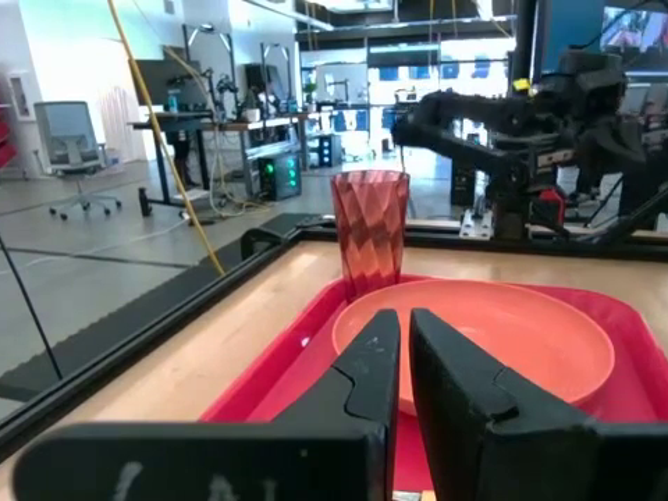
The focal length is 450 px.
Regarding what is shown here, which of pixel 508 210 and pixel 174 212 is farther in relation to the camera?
pixel 174 212

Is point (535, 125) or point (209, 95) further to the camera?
point (209, 95)

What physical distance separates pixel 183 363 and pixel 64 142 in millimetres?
4084

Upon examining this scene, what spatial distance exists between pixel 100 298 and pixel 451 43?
3837 mm

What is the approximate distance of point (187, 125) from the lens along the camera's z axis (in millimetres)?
3788

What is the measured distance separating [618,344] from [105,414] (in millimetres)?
475

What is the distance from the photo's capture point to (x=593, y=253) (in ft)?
2.194

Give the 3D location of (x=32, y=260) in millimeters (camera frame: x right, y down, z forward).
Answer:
(-2085, 74, 3265)

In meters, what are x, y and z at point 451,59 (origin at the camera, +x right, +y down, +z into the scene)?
(1.166, -1.890, 4.383)

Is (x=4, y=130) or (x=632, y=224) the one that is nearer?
(x=632, y=224)

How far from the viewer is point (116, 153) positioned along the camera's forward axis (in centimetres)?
539.6

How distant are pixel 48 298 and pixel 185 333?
2577mm

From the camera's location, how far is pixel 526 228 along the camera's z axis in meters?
0.704

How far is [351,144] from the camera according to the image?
4.858m

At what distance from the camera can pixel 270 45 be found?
16.642 feet

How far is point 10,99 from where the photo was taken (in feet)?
16.952

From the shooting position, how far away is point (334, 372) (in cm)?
7.1

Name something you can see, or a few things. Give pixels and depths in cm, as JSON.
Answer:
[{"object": "cup", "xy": [370, 230], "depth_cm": 50.0}]
